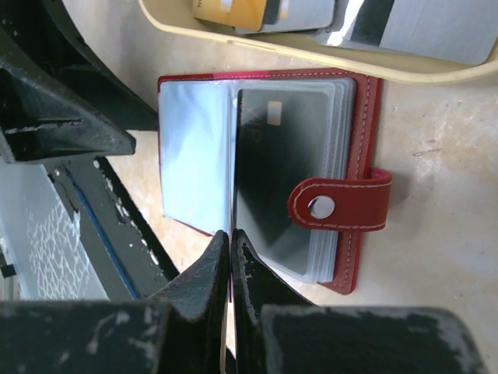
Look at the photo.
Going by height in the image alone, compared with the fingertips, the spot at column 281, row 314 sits lower.
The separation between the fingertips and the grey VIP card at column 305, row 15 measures 99 millimetres.
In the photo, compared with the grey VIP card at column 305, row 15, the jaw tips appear lower.
